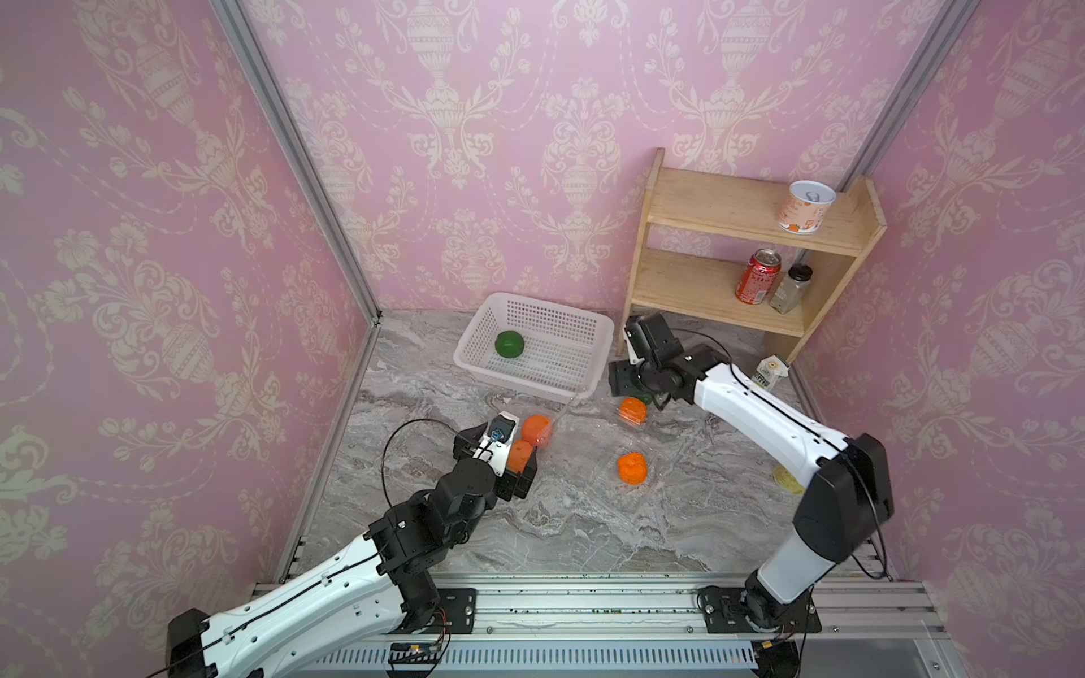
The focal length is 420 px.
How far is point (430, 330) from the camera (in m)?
1.190
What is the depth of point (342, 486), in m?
0.909
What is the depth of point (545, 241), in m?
1.071
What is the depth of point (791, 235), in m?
0.758
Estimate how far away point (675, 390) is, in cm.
60.6
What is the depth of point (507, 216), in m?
1.019
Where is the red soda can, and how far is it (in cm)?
(756, 279), 88.5 cm
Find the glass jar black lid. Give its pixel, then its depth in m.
(788, 299), 0.898 m
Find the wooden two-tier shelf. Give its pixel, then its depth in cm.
(746, 212), 80.2 cm
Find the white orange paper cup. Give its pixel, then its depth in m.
(804, 211), 0.724 m
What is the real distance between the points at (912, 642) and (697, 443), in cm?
47.6
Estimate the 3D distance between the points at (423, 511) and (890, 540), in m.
0.925
